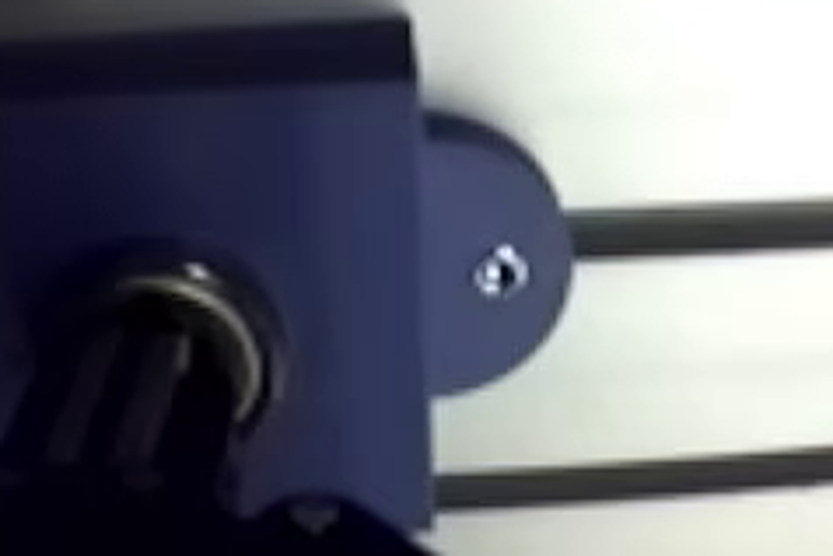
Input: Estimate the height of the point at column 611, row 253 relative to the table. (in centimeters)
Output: Its height is 0.0cm.
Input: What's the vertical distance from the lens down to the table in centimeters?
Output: The camera is at 18.5cm.
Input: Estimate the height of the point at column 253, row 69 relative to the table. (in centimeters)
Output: Its height is 1.8cm.
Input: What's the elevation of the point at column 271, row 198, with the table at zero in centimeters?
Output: Its height is 2.5cm.
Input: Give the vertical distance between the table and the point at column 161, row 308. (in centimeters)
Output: Its height is 3.2cm.
